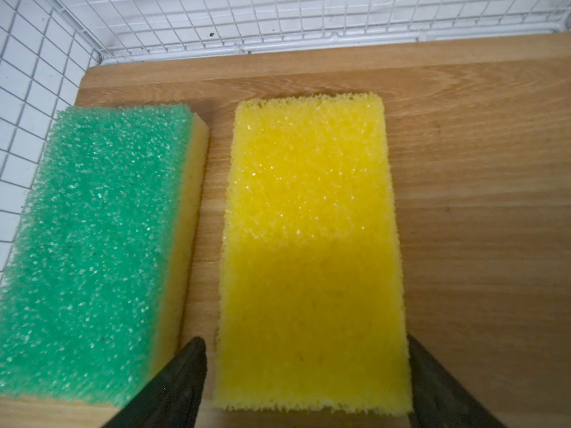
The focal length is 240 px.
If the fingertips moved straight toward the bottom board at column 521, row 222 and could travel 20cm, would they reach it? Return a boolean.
True

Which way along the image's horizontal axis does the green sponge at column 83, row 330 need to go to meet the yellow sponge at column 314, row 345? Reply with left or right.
Right.

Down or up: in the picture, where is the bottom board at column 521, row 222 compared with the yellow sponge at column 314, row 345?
Up.

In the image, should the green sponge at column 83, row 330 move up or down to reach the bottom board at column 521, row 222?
Up.

